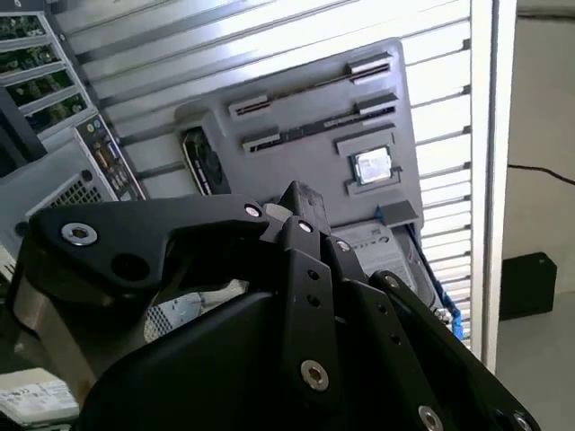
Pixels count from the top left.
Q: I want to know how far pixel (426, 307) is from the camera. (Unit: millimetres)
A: 111
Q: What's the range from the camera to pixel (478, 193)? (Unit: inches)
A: 15.2
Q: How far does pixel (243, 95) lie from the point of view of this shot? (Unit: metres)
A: 0.326
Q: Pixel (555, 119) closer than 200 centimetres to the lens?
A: yes
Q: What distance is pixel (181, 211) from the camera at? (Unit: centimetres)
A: 9.3
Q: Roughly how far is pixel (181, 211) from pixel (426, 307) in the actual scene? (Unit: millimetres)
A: 79
